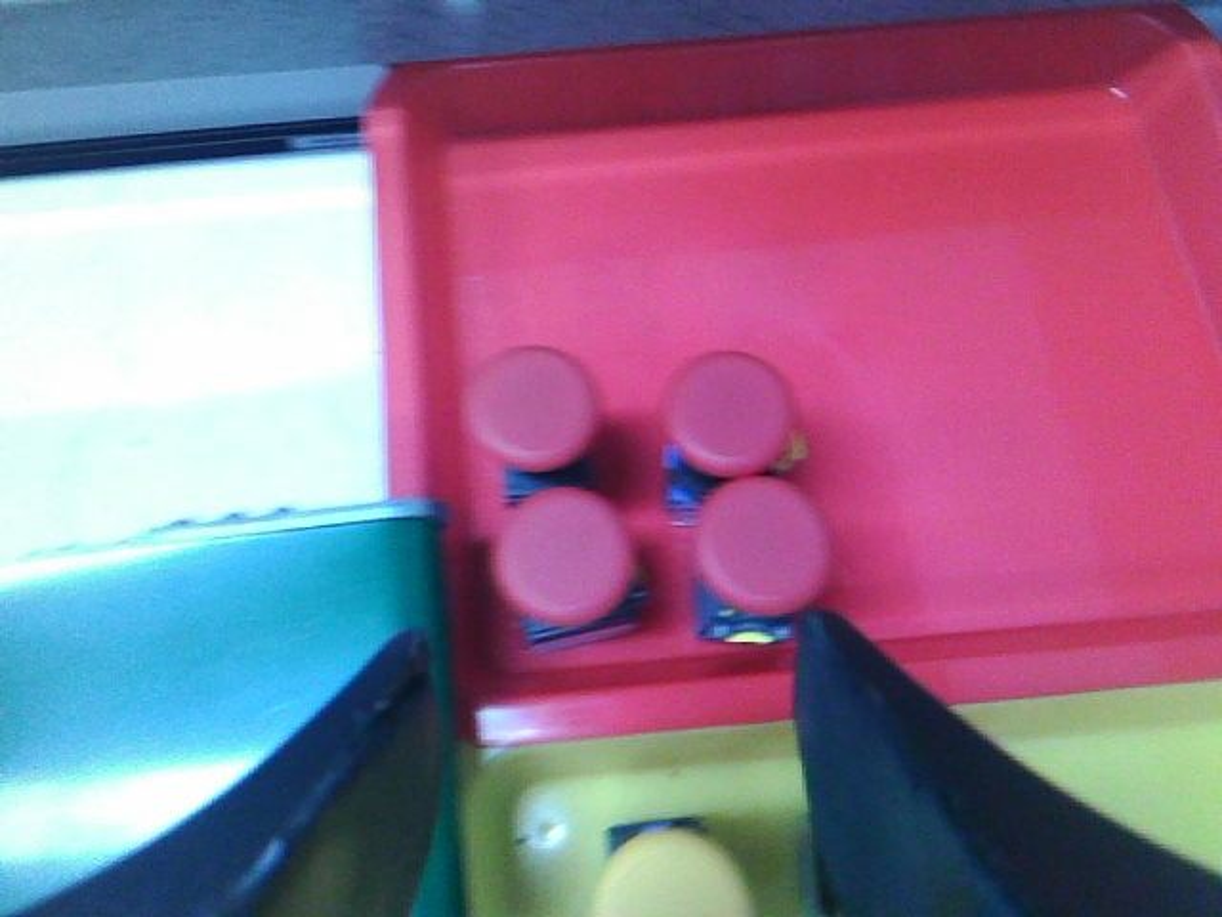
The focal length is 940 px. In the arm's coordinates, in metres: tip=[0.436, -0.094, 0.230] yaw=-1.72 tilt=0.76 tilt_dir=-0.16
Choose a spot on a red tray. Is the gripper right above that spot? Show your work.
Red tray: pixel (953, 266)
Going straight down, the gripper lands at: (621, 784)
Error right in the image: about 0.134 m
Error up in the image: about 0.187 m
Image right, in the arm's axes = (cos(yaw), sin(yaw)) = (cos(-1.72), sin(-1.72)) = (-0.149, -0.989)
Image up, in the arm's axes = (-sin(yaw), cos(yaw)) = (0.989, -0.149)
Move = error right * image right + error up * image up = 0.134 * (-0.149, -0.989) + 0.187 * (0.989, -0.149) = (0.165, -0.160) m
New position = tip + move = (0.436, -0.094) + (0.165, -0.160) = (0.601, -0.254) m
Length of the move = sqrt(0.165^2 + (-0.160)^2) = 0.230 m
Lined up (within 0.02 m)? 0.230 >= 0.02, so no
